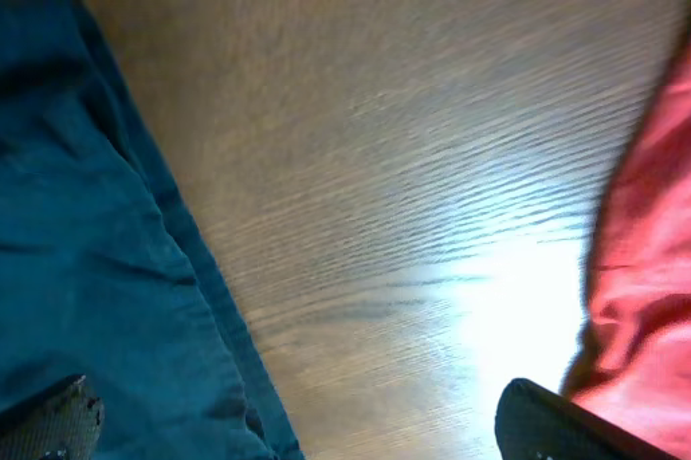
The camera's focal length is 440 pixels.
Is the navy garment seen at (48, 280) at a distance of less than 10 inches from the tips of the gripper fingers? Return a boolean.
Answer:
true
Tell me whether the red garment seen at (659, 290) sits left of the fingers. Return a boolean.
Answer:
false
Would the gripper still be short of the red garment seen at (659, 290) after advancing 2 inches in the direction it points? Return a boolean.
Answer:
true
